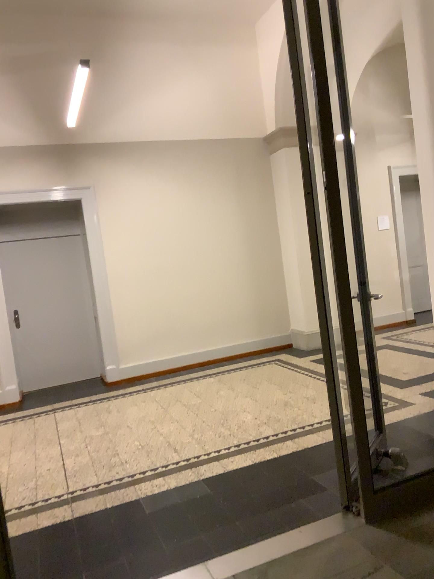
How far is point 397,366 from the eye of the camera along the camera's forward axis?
4938 millimetres

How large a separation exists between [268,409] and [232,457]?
951mm

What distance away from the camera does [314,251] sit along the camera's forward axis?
2.48m

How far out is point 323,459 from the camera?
3221 mm

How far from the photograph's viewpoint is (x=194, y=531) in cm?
254

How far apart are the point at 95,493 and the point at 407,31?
3555mm

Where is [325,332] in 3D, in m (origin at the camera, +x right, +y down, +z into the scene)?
(0.58, 0.26, 2.54)

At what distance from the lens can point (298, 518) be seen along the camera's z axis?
2.54 m

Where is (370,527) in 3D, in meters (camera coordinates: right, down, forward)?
(0.76, 1.20, 2.38)

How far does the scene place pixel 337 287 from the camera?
2469 mm

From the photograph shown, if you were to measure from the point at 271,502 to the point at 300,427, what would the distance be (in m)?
1.14

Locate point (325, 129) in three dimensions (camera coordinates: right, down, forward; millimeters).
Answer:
(544, -765, 2391)

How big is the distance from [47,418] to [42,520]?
2.17 metres

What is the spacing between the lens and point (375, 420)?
2475 mm

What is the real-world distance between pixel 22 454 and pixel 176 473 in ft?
4.85

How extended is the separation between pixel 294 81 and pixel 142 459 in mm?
2780

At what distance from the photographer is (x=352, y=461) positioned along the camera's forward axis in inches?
97.2

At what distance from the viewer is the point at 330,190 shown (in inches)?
93.5
